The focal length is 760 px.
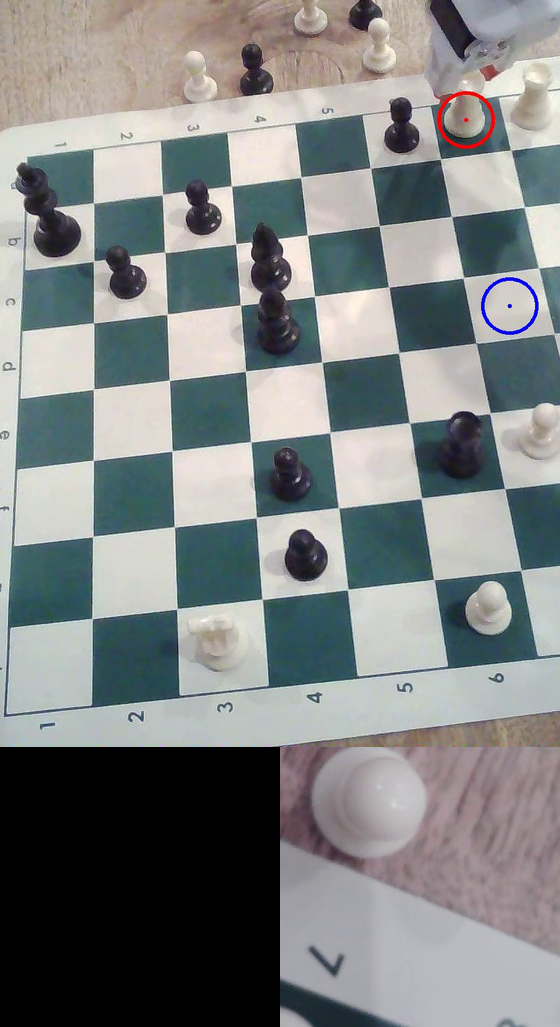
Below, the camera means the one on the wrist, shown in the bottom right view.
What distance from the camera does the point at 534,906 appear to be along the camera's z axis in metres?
0.134

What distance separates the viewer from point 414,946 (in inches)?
5.13

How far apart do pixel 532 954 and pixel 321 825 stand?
4.4 centimetres

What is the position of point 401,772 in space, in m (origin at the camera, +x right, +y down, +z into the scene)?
(-0.002, -0.015, 0.101)

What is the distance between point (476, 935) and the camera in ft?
0.432

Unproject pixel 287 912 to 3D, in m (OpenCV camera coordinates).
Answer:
(-0.022, 0.004, 0.127)

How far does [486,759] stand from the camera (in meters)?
0.130

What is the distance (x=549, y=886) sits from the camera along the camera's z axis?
13.4 centimetres

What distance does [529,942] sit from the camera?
0.135 m

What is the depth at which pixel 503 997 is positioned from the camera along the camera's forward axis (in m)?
0.134

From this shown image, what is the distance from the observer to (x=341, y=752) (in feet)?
0.403

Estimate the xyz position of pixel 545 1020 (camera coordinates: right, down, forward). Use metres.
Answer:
(0.024, 0.024, 0.136)

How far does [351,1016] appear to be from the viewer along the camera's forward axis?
5.13 inches

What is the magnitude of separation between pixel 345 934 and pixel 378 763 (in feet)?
0.123
